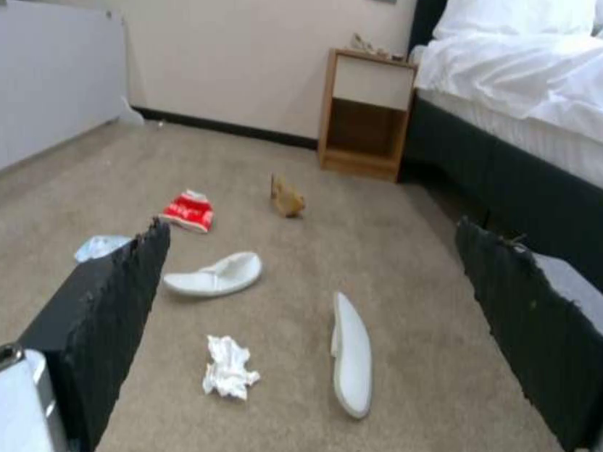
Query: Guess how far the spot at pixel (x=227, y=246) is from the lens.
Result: 41.2 inches
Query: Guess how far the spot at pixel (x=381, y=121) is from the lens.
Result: 72.4 inches
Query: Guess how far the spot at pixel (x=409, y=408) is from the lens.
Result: 26.7 inches
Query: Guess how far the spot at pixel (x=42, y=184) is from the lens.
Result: 45.6 inches
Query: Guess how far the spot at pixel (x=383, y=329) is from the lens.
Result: 33.7 inches
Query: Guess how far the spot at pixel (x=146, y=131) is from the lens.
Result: 72.3 inches
